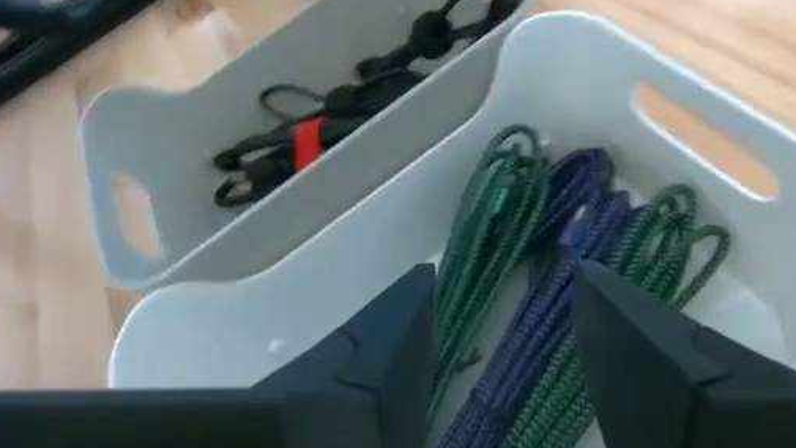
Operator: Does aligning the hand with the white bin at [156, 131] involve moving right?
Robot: no
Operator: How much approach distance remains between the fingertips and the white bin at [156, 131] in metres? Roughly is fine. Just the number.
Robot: 0.17
